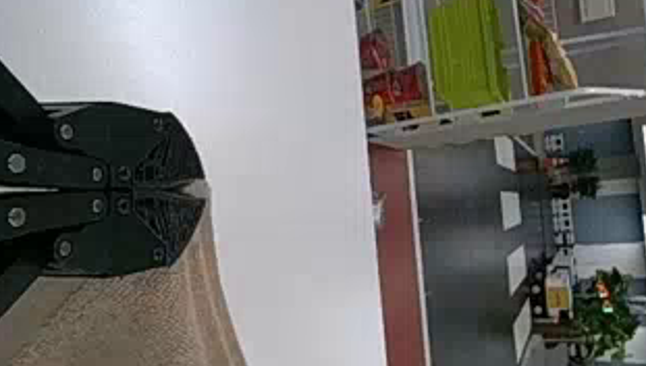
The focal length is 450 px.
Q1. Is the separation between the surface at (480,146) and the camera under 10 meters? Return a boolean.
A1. true

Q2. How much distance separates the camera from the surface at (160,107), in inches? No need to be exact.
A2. approximately 11 inches

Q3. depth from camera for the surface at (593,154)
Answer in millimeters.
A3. approximately 10796 millimeters

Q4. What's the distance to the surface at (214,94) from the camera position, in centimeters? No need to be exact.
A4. approximately 33 centimeters

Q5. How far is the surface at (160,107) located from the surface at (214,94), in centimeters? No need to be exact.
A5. approximately 5 centimeters

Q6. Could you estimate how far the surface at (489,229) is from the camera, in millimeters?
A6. approximately 5231 millimeters

